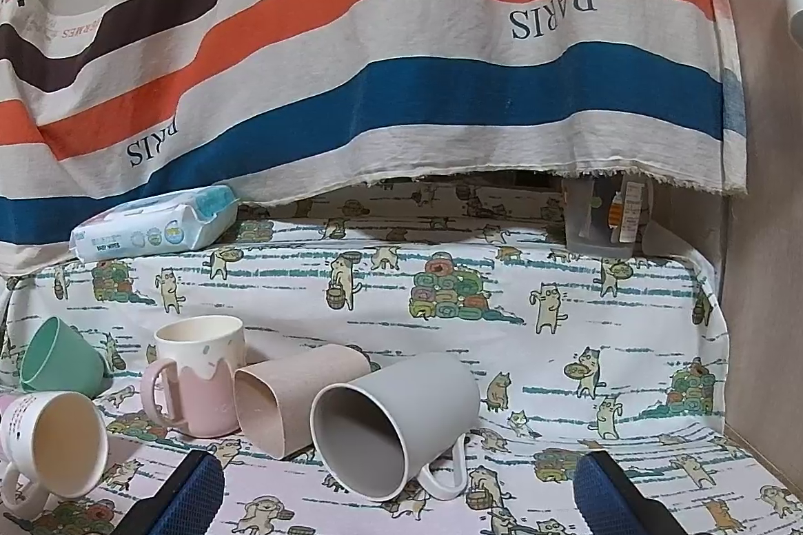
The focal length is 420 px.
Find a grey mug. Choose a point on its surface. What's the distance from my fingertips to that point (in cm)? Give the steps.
Where the fingertips would meet: pixel (404, 448), depth ≈ 12.9 cm
Grey mug: pixel (393, 418), depth ≈ 24.5 cm
Forward = object depth − fingertip depth = 24.5 − 12.9 = 11.6 cm
Right of the fingertips ≈ -0.5 cm
Down from the fingertips ≈ 1.4 cm
Distance = √(forward² + right² + down²) = √(11.6² + (-0.5)² + 1.4²) = 11.7 cm
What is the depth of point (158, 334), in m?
0.333
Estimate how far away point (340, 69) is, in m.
0.363
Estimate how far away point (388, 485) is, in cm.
28.0
